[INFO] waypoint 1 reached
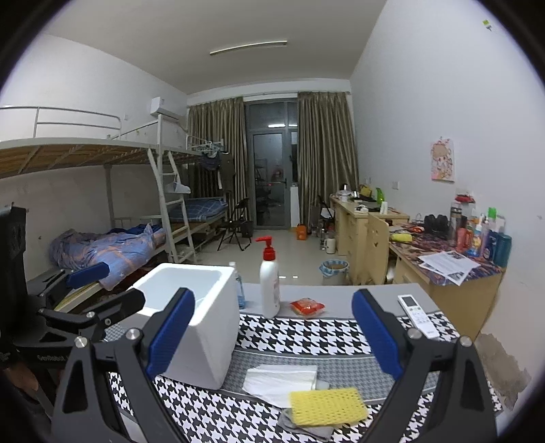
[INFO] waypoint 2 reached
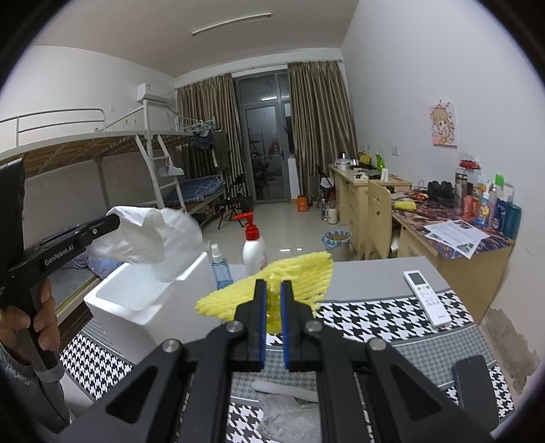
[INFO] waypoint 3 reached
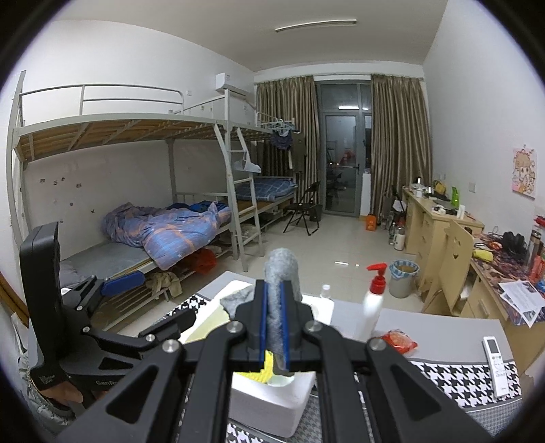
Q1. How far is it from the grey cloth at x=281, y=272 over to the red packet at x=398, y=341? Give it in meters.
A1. Approx. 0.38 meters

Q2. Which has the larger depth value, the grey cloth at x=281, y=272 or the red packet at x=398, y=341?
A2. The red packet

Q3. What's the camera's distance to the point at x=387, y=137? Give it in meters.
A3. Approx. 2.88 meters

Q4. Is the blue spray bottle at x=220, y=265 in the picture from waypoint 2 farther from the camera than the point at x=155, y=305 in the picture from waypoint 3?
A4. No

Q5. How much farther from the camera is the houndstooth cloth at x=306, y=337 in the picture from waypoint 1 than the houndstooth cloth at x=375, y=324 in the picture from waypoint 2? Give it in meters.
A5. 0.07 meters

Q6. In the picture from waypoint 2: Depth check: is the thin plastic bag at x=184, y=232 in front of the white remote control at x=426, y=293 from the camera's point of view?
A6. Yes

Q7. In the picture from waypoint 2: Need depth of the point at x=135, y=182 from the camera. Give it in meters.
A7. Approx. 2.57 meters

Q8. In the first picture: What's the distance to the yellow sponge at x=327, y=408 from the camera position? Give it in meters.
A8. Approx. 0.21 meters

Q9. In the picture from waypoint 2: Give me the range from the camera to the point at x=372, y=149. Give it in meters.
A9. Approx. 2.50 meters

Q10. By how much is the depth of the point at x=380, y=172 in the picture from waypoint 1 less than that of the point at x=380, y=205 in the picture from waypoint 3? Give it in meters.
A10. 0.85 meters

